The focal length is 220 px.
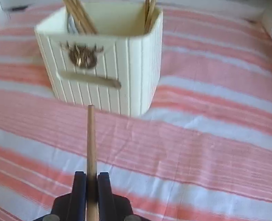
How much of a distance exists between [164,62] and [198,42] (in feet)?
0.42

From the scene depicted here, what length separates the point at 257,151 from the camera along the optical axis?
270 millimetres

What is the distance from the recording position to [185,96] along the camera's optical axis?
0.34m

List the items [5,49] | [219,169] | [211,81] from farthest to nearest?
[5,49] > [211,81] > [219,169]

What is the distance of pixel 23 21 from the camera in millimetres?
588

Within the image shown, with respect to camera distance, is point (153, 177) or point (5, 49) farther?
point (5, 49)

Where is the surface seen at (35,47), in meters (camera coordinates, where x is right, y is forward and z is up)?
(-0.231, 0.454, 0.155)

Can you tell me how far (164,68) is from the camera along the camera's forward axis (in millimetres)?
388

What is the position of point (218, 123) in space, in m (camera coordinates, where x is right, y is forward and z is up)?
(0.123, 0.303, -0.018)

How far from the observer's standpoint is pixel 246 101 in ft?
1.10

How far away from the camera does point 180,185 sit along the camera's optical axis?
0.784 ft

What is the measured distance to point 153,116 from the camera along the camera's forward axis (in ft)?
1.02

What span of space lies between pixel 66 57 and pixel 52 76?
5.0 centimetres

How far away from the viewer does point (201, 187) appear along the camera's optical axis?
9.27 inches

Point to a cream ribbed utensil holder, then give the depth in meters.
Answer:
(111,85), 0.277 meters

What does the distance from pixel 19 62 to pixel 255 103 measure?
0.48m

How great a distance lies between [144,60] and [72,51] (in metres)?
0.09

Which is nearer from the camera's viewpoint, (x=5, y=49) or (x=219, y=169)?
(x=219, y=169)
